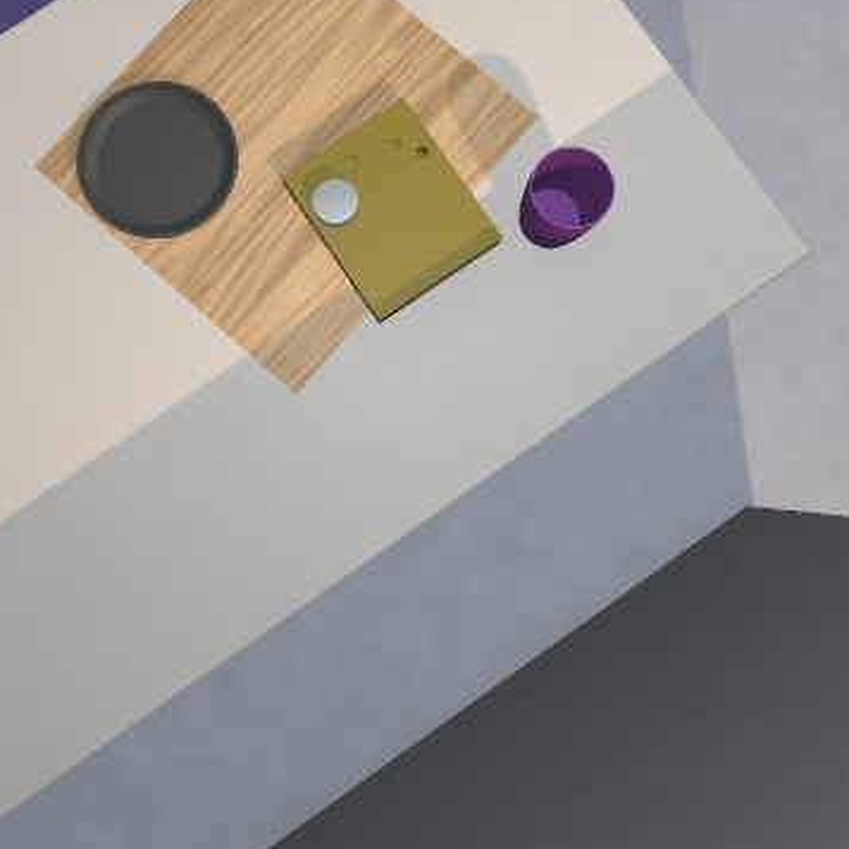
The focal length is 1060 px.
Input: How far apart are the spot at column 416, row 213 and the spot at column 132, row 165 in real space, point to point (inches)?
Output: Around 9in.
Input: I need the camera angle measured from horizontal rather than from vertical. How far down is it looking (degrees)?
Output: Around 86 degrees.
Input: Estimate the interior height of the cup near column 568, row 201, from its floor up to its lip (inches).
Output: Around 4in.
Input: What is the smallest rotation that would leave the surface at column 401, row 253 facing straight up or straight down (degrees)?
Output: Around 0 degrees.
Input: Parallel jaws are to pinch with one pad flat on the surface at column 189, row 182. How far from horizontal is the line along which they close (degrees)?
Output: Around 90 degrees.
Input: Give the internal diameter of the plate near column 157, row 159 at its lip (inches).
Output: Around 5in.
